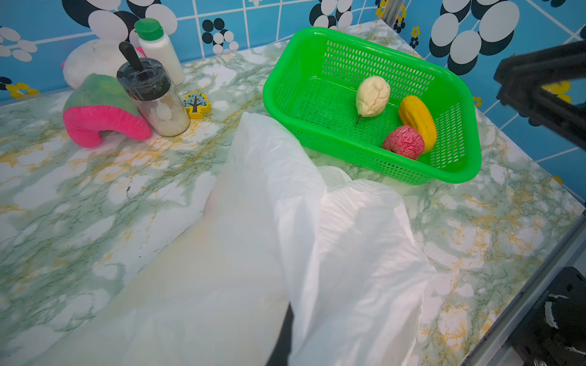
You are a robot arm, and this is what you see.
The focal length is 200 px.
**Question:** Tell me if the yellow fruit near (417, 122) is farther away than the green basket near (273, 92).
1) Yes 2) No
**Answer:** 1

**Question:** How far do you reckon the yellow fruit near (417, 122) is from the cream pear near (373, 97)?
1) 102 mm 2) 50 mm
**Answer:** 1

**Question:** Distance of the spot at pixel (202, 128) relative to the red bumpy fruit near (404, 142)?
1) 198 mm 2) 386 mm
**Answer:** 2

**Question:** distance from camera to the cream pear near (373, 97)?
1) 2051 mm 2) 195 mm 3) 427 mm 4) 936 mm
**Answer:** 3

